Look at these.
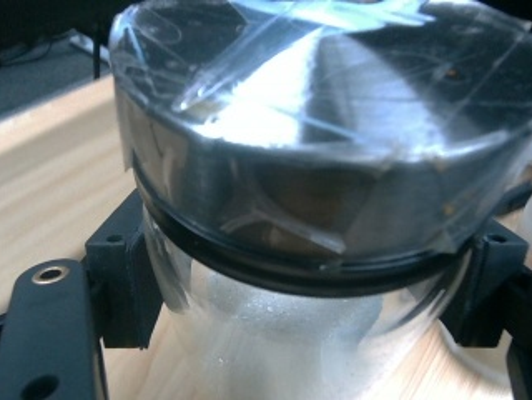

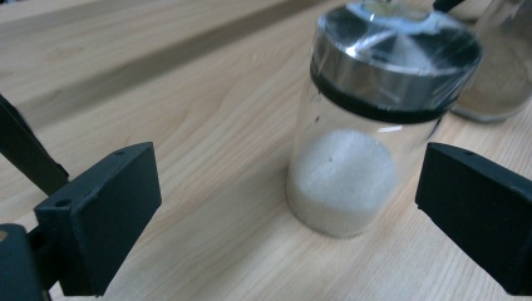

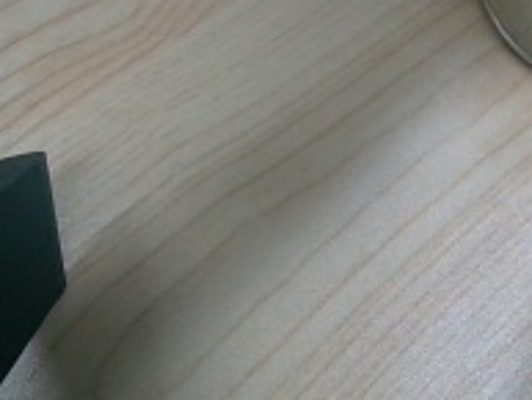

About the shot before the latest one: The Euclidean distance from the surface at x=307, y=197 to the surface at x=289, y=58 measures 18.1 cm.
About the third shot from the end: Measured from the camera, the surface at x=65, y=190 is 32.9 cm away.
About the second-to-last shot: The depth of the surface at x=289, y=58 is 28.3 cm.
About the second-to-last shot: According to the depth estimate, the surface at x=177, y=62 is 26.8 cm from the camera.
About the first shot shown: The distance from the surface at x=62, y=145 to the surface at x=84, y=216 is 12.1 cm.
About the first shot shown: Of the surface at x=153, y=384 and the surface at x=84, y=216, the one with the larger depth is the surface at x=84, y=216.
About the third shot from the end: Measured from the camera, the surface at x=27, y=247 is 28.3 cm away.
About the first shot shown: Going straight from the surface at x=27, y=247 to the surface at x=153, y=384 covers 15.8 cm.
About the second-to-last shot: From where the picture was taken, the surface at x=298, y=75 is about 26.2 cm away.
